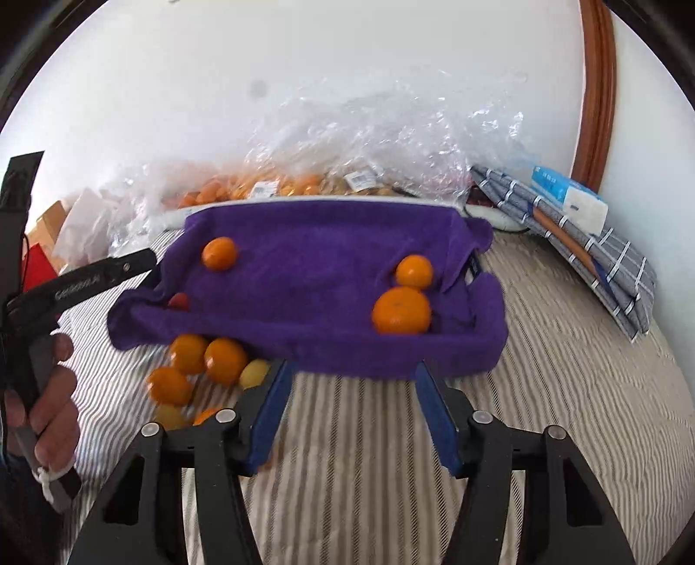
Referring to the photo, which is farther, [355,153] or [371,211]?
[355,153]

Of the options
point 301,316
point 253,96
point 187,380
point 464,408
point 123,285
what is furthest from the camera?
point 253,96

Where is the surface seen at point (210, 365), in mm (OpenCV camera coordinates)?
(-99, 48, 164)

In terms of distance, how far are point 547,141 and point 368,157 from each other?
1.298 ft

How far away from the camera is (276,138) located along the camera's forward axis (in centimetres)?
39.6

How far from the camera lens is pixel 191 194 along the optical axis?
38.3cm

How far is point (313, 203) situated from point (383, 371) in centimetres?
23.3

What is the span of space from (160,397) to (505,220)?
1.383 ft

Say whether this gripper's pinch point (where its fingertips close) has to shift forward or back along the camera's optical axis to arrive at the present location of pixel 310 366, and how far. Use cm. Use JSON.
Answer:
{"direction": "forward", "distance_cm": 4.9}

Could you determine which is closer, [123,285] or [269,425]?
[269,425]

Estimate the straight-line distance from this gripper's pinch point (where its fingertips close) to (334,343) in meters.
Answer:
0.04

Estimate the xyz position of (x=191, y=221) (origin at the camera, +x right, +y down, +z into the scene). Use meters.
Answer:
(-0.221, -0.103, 0.310)

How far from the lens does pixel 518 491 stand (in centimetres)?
10.7

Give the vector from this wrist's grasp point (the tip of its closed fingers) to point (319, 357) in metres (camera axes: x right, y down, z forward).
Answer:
(-0.022, 0.004, 0.043)

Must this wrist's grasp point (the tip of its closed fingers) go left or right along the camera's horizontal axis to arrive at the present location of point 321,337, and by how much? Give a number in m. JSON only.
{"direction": "left", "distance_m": 0.020}

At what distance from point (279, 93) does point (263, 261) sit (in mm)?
332

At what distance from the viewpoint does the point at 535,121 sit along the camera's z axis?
13.69 inches

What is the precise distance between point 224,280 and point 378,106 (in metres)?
0.35

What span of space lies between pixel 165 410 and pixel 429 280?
0.744 feet

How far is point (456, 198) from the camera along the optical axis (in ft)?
1.00

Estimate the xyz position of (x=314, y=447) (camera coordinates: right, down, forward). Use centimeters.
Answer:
(-2.3, 9.3, 14.4)

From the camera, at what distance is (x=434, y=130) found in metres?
0.31

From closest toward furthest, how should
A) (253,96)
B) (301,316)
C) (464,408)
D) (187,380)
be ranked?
(464,408) < (187,380) < (301,316) < (253,96)

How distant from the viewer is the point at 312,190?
38.0cm

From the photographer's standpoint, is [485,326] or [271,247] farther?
[271,247]

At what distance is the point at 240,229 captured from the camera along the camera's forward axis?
0.32 meters

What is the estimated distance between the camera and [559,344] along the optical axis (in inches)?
7.31
